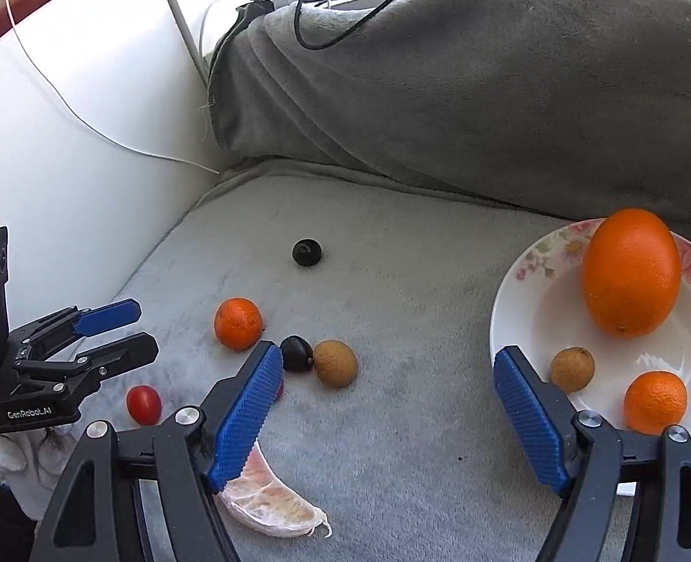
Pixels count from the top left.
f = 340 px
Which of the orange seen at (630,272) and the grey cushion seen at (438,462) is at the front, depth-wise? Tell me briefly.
The nearer one is the orange.
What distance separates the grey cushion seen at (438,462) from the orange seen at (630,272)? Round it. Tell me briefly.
The distance is about 6 inches.
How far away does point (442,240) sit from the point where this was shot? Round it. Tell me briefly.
It's 10 inches away.
